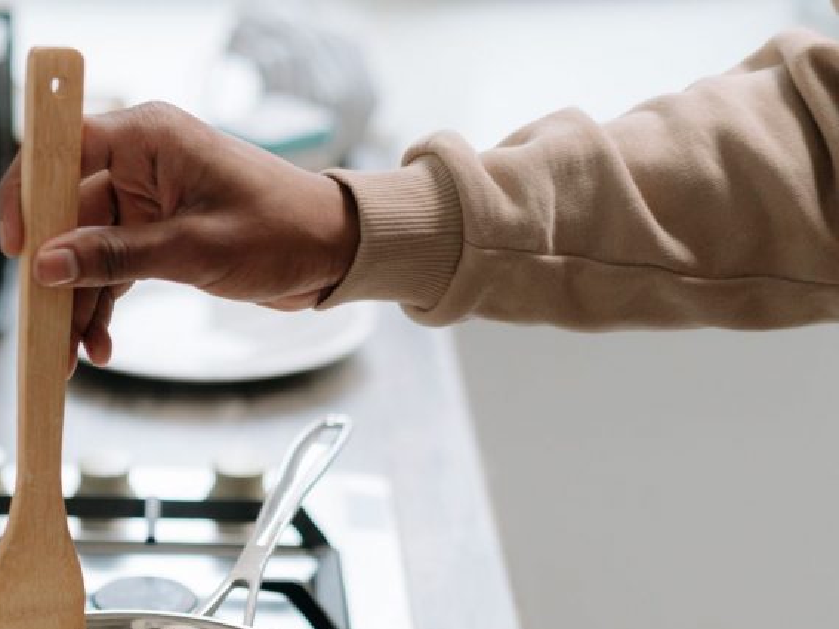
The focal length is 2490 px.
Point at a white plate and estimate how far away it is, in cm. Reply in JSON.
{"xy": [227, 335], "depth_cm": 161.6}
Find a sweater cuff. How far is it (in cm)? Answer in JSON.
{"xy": [401, 236], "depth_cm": 110.9}
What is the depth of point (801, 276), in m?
1.138
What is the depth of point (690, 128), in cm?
113.7
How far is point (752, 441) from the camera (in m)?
1.991
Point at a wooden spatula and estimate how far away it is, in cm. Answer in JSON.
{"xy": [33, 533], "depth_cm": 105.2}
